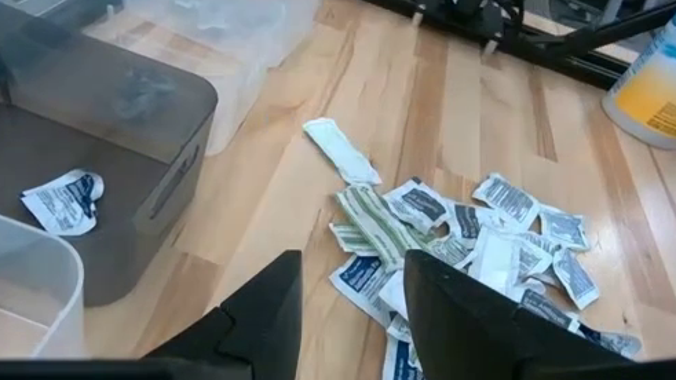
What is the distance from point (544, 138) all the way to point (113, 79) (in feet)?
1.451

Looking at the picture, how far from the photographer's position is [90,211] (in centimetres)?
27.4

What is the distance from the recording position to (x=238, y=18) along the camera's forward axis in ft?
1.540

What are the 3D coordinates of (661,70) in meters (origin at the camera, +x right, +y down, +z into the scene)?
(0.371, -0.137, 0.528)

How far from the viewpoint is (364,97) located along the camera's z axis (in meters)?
0.472

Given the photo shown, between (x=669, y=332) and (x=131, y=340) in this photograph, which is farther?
(x=669, y=332)

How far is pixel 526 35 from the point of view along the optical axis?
646 millimetres

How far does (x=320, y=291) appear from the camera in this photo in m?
0.300

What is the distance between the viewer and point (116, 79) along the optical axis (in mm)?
297

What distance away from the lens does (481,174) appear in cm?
43.7

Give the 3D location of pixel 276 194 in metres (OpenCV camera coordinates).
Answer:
(-0.049, 0.004, 0.348)

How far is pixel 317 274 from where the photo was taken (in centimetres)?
30.9

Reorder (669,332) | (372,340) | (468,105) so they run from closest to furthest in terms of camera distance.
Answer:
(372,340) → (669,332) → (468,105)

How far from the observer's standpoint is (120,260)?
223mm

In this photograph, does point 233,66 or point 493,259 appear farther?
point 233,66

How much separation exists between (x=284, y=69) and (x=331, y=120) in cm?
8.9

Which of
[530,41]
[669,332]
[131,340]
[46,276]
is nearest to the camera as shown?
[46,276]

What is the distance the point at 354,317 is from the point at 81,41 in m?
0.256

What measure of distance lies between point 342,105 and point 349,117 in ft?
0.064

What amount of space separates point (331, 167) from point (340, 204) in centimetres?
4.6

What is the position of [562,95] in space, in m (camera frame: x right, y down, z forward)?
(0.294, -0.124, 0.599)

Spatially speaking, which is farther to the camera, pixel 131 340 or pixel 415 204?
pixel 415 204

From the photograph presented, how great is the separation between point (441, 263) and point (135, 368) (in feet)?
0.249
